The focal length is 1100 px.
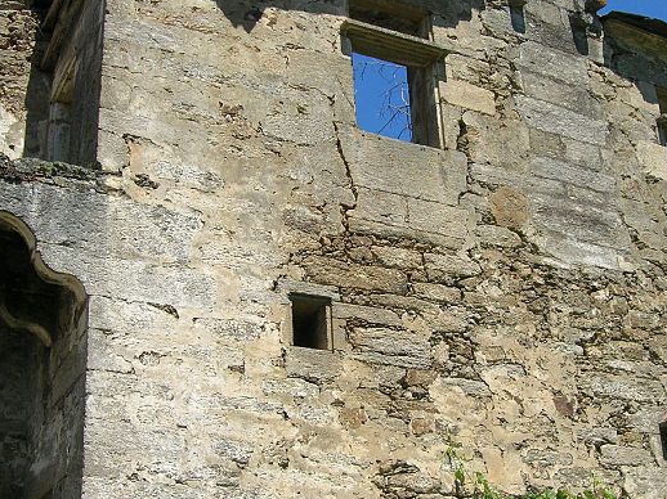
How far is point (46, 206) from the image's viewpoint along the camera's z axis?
6423mm

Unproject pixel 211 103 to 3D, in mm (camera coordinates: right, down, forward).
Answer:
(-791, -951, 7233)

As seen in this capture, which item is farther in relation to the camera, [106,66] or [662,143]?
[662,143]

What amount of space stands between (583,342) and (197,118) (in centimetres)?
315

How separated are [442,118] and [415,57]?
57 centimetres

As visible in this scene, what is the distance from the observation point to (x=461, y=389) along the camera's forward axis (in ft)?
23.6

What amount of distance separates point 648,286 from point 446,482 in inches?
104

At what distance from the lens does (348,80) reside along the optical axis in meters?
7.79

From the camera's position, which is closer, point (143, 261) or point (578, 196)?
point (143, 261)

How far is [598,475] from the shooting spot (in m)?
7.47

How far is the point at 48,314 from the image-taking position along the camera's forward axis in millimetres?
7048

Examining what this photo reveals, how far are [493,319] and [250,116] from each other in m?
2.15

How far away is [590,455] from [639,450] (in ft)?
1.48

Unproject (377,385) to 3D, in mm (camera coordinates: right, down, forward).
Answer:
(277, 847, 6879)

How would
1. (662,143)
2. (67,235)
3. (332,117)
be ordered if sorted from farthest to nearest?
1. (662,143)
2. (332,117)
3. (67,235)

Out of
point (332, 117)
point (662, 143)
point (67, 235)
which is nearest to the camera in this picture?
point (67, 235)

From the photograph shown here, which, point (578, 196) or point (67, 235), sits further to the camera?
point (578, 196)

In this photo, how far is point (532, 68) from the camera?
8785 mm

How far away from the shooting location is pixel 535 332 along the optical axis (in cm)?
769

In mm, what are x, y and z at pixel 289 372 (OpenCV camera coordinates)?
(-265, 737, 6624)

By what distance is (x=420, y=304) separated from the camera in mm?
7307

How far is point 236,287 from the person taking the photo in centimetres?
672

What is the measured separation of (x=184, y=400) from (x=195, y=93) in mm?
2096
